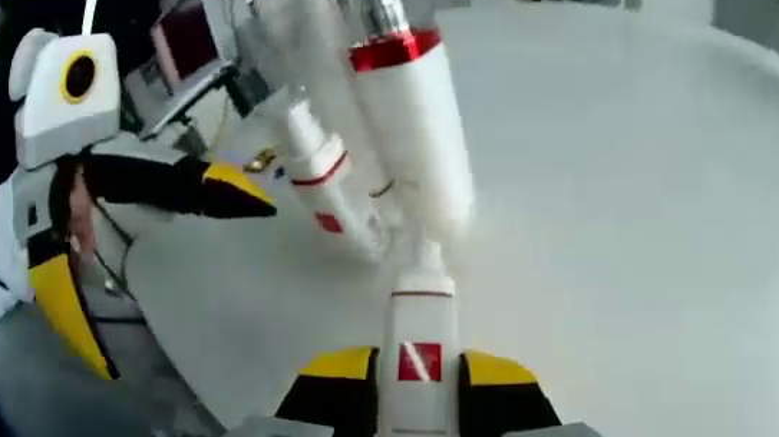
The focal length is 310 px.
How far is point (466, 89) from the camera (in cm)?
35.9
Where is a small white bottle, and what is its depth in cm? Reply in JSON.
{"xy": [327, 185], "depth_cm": 14.5}
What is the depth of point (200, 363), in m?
0.17
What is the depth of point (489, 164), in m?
0.24
